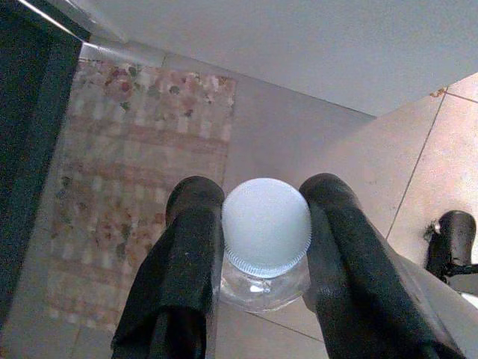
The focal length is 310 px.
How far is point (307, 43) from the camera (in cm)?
38.4
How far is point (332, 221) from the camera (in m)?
0.077
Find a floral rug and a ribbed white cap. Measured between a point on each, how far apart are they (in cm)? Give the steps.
Floral rug: pixel (128, 187), depth: about 71.2 cm
Ribbed white cap: pixel (267, 227), depth: about 8.5 cm
Gap across the image: about 27.6 cm
Depth gap = 71.2 - 8.5 = 62.7 cm
Total distance = sqrt(gap across the image^2 + depth gap^2) = sqrt(27.6^2 + 62.7^2) = 68.5 cm
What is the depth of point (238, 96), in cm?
67.1
